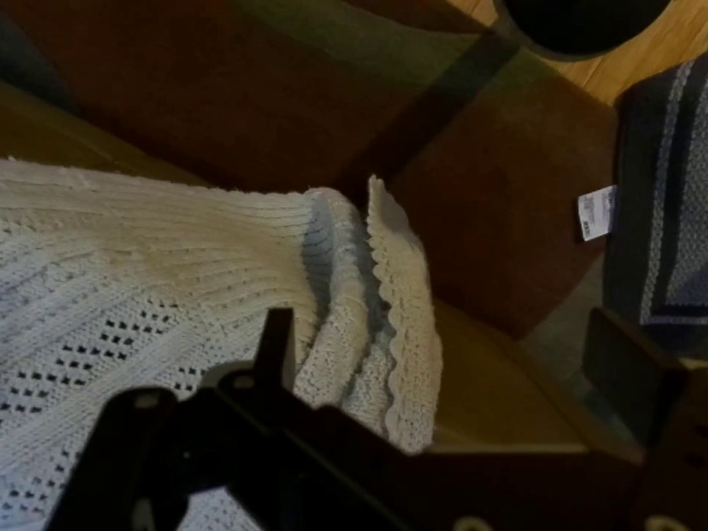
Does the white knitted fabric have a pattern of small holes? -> Yes, the white knitted fabric has rows of small holes in it.
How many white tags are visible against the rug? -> One tag.
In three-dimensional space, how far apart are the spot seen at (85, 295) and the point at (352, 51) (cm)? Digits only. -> 83.3
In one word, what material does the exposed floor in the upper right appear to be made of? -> Wood
